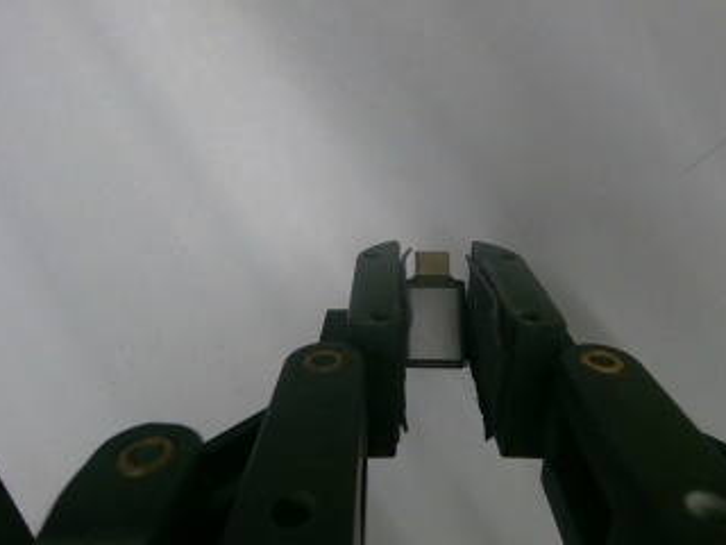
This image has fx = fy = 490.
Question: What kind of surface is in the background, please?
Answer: A plain, pale grey surface

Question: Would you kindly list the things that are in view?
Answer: A dark two-fingered gripper and a small silver and black adapter with a plug end are in view.

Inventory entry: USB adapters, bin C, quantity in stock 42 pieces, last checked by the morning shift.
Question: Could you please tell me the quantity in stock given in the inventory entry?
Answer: 42 pieces

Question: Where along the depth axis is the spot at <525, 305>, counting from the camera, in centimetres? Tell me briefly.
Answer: It's 7.9 centimeters away.

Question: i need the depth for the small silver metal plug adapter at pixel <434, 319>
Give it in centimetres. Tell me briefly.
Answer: Somewhere near 10.8 centimeters.

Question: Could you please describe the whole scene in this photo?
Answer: Two dark gripper fingers reach in from the bottom of the view, with a small silver and black adapter between them. The adapter has a gold-toned plug pointing away from the camera. Behind it is a plain, pale grey surface with soft shadows and a few faint specks.

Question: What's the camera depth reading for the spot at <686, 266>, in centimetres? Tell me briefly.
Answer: 12.9 centimeters from the camera.

